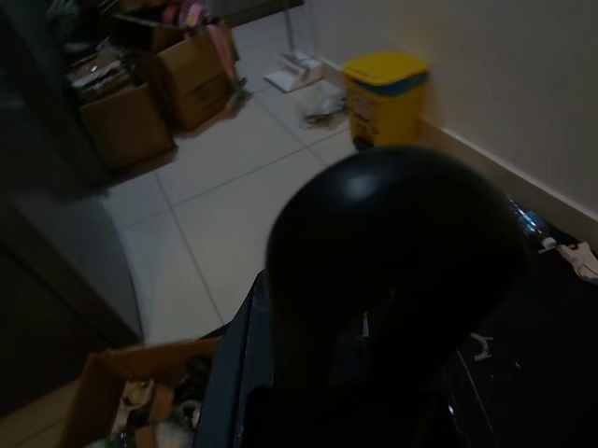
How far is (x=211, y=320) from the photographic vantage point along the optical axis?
997 millimetres

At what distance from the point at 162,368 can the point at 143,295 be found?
1.083 ft

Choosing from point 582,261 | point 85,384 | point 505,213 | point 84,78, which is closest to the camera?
point 505,213

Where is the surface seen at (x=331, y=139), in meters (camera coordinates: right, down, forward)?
(0.113, -0.336, 1.517)

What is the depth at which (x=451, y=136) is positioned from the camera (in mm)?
1269

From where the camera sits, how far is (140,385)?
83.8cm

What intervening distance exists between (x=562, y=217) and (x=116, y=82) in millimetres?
1519

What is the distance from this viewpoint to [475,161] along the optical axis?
1.223 metres

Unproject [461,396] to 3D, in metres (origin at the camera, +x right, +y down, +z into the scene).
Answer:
(0.032, 0.035, 0.076)

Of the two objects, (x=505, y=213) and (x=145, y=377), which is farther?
(x=145, y=377)

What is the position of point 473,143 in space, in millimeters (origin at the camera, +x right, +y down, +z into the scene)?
(545, -257, 1211)

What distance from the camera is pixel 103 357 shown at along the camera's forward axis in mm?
787

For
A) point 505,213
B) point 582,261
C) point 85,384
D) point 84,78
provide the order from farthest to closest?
point 84,78, point 582,261, point 85,384, point 505,213

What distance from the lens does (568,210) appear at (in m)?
1.002

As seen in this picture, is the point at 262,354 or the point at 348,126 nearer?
the point at 262,354

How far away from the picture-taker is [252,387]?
69 millimetres

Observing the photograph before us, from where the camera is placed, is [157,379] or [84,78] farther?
[84,78]

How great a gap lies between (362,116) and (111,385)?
108.8 centimetres

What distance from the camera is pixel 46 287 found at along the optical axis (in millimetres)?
739

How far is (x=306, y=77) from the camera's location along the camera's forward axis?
1830 mm

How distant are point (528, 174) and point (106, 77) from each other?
4.724 feet

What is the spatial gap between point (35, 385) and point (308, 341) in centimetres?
109.1

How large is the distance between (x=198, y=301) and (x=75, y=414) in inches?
15.44
